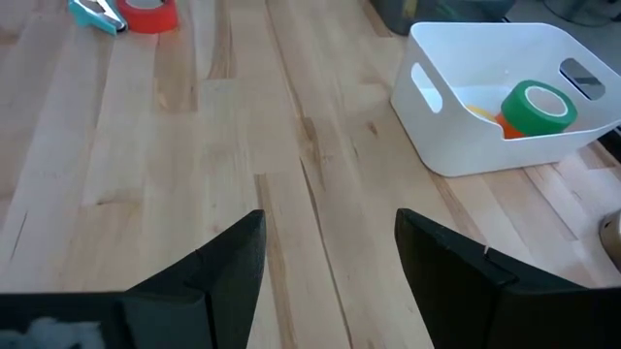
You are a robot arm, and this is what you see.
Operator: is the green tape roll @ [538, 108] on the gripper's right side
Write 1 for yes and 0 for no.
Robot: 1
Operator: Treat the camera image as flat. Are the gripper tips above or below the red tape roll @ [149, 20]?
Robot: below
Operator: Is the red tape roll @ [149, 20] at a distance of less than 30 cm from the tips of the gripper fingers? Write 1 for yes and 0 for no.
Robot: 0
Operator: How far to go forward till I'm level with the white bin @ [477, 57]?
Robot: approximately 28.6 cm
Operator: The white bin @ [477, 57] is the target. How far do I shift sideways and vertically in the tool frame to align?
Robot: right 18.2 cm, up 5.5 cm
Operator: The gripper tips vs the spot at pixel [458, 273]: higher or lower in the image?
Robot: higher
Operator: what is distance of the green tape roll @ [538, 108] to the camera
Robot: approximately 30.4 cm
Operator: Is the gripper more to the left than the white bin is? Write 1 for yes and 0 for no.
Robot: 1
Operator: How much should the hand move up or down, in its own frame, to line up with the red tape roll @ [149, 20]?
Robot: up 9.5 cm
